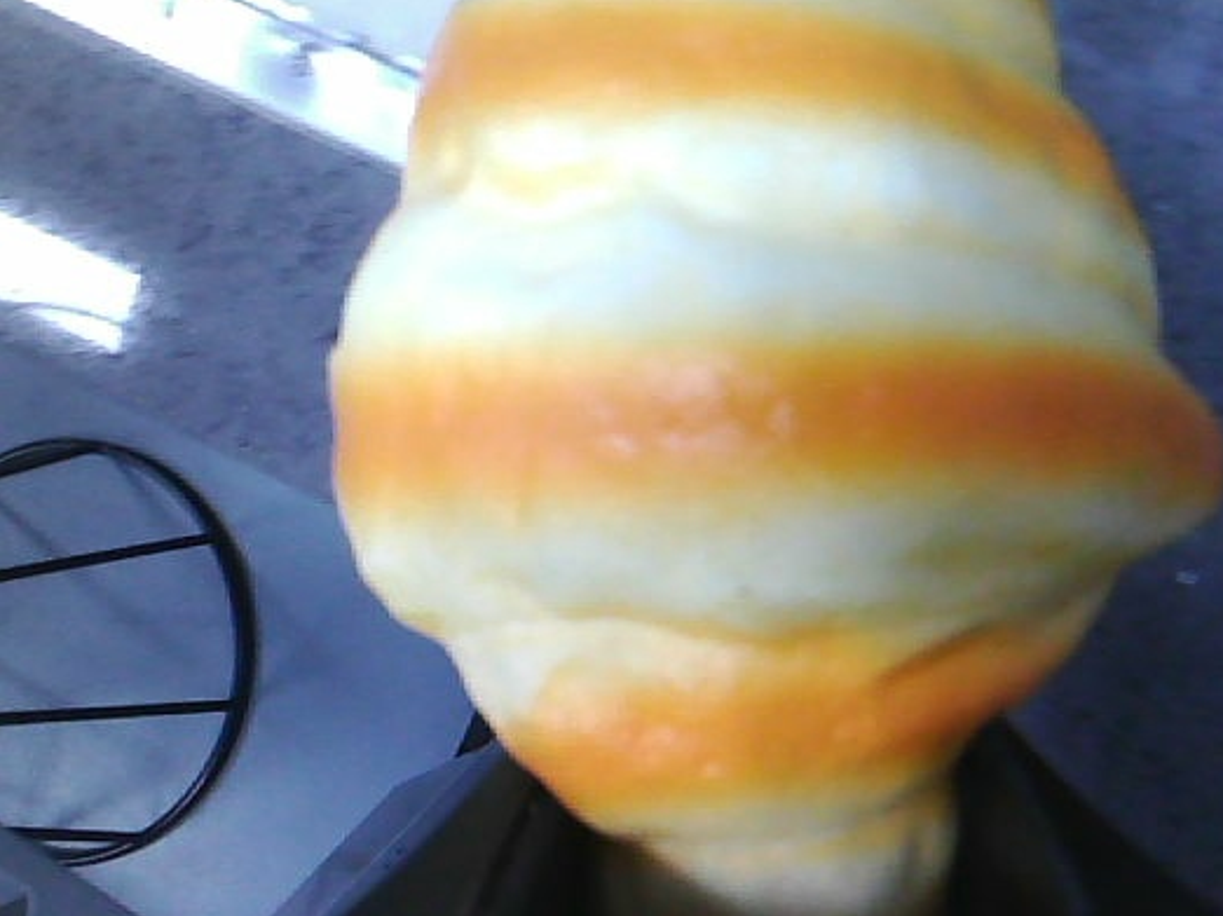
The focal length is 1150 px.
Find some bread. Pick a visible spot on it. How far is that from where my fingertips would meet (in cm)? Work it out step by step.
Where the fingertips would meet: at (767, 797), depth ≈ 11.7 cm
Bread: at (769, 425), depth ≈ 7.1 cm
Ahead = object depth − fingertip depth = 7.1 − 11.7 = -4.6 cm
Right of the fingertips ≈ -0.1 cm
Down from the fingertips ≈ -3.5 cm
Total distance = √(ahead² + right² + down²) = √((-4.6)² + (-0.1)² + (-3.5)²) = 5.8 cm
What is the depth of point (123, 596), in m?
1.257
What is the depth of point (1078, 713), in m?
0.222
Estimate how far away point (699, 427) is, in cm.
7.1
